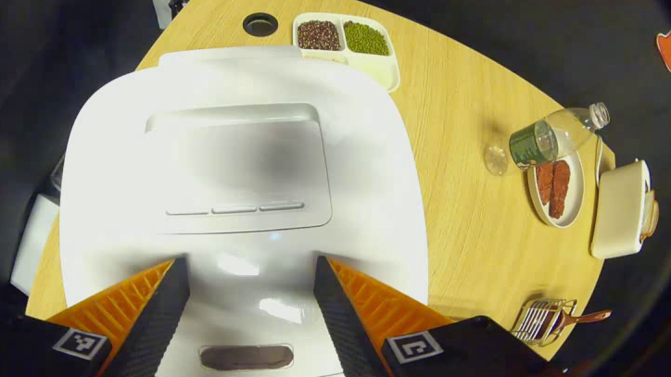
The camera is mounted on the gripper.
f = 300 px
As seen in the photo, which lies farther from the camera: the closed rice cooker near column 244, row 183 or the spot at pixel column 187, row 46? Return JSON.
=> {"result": "spot at pixel column 187, row 46"}
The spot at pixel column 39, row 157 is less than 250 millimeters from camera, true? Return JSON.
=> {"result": false}
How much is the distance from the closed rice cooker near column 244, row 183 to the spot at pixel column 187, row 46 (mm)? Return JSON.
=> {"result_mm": 365}
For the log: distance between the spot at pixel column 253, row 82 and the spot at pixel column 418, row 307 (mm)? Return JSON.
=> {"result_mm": 165}
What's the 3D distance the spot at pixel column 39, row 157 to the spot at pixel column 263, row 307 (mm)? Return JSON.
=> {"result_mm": 909}
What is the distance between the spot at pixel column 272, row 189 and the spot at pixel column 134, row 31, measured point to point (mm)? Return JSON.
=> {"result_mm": 991}
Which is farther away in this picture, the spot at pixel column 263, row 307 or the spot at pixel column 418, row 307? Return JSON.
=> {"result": "spot at pixel column 263, row 307"}
